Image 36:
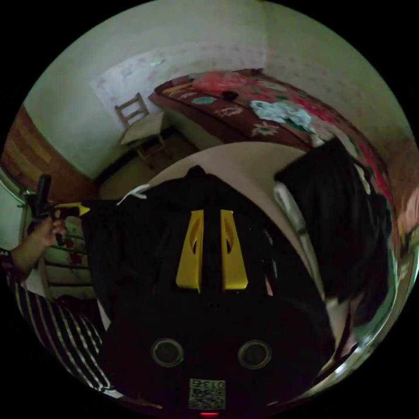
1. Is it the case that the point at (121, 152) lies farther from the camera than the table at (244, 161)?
yes
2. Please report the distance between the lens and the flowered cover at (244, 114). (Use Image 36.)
About 49.2 cm.
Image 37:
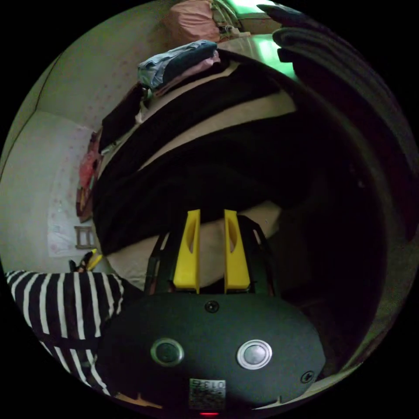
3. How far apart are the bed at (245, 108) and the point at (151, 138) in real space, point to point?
That's roughly 31.8 cm.
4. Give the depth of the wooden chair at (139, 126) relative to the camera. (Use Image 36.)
Looks like 98.3 cm.
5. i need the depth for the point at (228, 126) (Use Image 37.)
Depth: 23.3 cm.
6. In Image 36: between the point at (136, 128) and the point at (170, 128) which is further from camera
It would be the point at (170, 128).
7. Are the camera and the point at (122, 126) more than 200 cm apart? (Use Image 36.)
no
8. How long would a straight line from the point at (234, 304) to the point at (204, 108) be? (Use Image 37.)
I get 39.5 cm.
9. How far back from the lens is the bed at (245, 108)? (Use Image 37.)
21.7 cm.
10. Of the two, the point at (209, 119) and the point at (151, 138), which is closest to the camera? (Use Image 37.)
The point at (209, 119) is in front.
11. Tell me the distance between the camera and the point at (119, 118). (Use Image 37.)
About 41.5 cm from the camera.
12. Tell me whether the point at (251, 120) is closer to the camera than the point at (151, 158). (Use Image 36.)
yes
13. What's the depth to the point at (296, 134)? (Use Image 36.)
39.9 cm or so.
